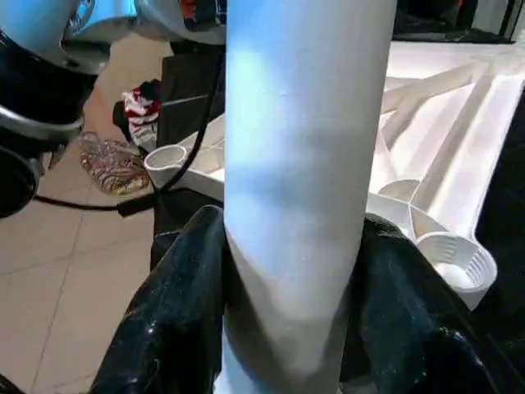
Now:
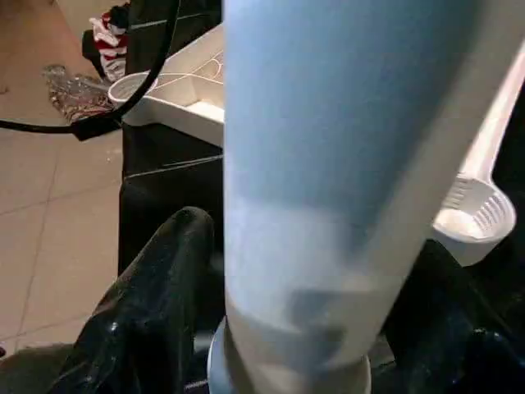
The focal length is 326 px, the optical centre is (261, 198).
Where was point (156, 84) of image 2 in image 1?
[184, 154]
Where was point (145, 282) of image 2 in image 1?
on the gripper
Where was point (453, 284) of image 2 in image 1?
on the gripper
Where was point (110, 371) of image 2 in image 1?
on the gripper
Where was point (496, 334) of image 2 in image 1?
on the gripper
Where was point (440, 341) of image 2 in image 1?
on the gripper
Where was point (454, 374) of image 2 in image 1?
on the gripper
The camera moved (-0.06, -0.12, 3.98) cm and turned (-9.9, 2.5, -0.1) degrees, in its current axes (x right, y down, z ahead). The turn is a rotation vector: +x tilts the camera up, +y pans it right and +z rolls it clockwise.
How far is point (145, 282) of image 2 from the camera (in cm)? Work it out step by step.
Match in image 1: it moves with the camera, so can't triangulate
Estimated depth ≈ 6.3 cm
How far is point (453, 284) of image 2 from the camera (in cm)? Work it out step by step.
Match in image 1: it moves with the camera, so can't triangulate
Estimated depth ≈ 6.6 cm
